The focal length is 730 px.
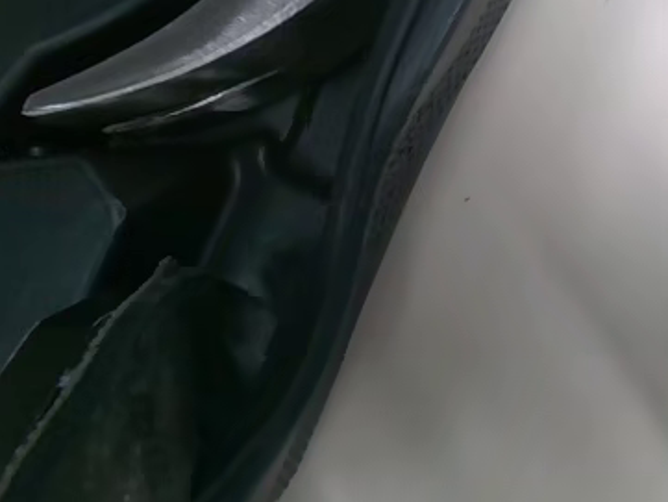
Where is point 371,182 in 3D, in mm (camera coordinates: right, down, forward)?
(5, -8, 89)

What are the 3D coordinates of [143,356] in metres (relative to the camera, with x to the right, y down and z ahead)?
(-0.019, 0.010, 0.076)

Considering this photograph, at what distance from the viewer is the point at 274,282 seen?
0.10 meters

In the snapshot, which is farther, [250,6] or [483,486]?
[483,486]

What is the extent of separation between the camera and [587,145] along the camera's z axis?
3.76 inches

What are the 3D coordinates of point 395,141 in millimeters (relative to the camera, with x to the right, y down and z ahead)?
(7, -13, 88)

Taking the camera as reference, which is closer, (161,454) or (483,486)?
(161,454)

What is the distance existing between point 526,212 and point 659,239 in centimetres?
1.8

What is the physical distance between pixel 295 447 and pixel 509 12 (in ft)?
0.21

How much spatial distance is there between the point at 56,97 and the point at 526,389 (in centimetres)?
7.0

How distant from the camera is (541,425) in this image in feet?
0.32

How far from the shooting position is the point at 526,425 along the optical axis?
9.9 cm

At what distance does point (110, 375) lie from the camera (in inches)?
2.78

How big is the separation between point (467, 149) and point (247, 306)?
0.04 m

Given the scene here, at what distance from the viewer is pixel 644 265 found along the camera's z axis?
0.09m

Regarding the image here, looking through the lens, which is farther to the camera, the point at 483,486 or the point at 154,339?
the point at 483,486

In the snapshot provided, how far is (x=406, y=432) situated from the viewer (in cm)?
10.5

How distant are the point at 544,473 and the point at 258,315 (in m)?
0.04

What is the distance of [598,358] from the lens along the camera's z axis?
0.10m

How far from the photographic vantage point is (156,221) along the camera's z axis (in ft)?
0.30
